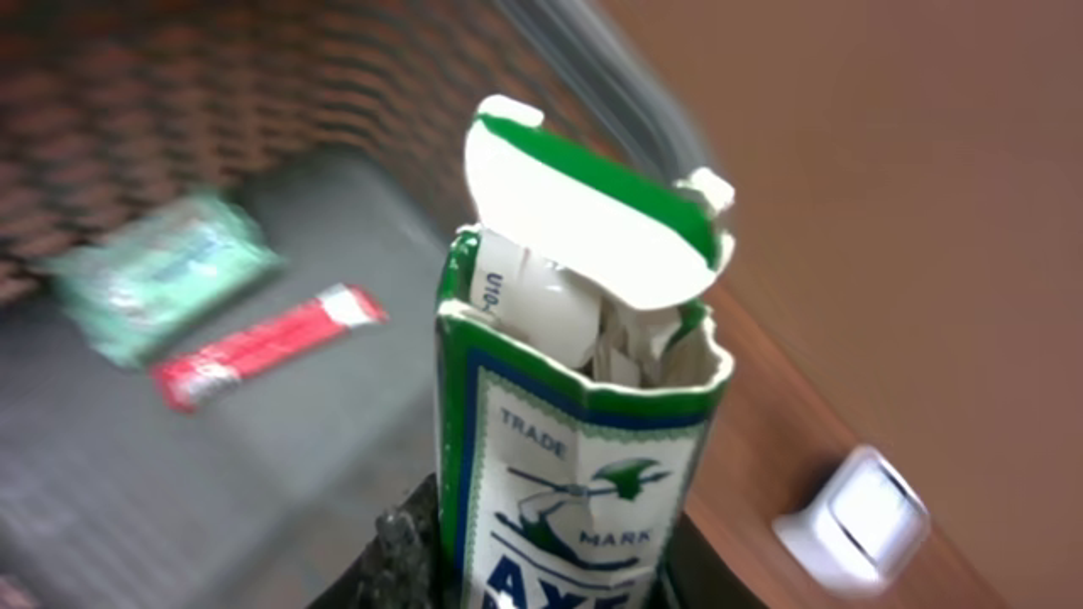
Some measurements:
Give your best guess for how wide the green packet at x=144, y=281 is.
Roughly 7.3cm.

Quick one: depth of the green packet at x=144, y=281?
Approximately 36.0cm.

